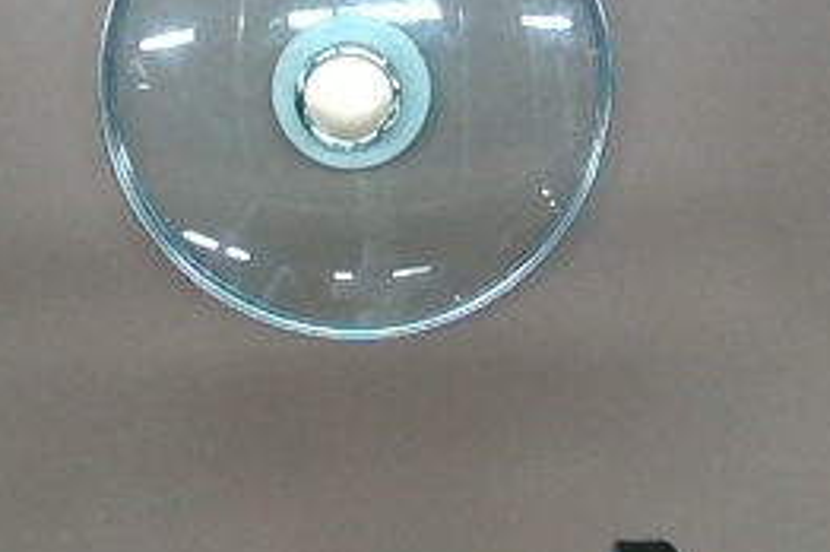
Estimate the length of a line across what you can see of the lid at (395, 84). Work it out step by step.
Real size ~ 23.5 cm
Edges: (102, 84), (609, 84)
Apparent size = 609 - 102 = 507 px
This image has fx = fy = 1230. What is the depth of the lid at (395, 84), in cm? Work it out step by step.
Distance = focal length * real size / apparent size = 1230 * 23.5 / 507 = 57.0 cm
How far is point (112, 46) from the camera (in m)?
0.57
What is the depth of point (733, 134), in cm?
56.8
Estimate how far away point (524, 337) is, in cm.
58.4
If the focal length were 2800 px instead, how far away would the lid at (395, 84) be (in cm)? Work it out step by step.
Distance = focal length * real size / apparent size = 2800 * 23.5 / 507 = 129.8 cm
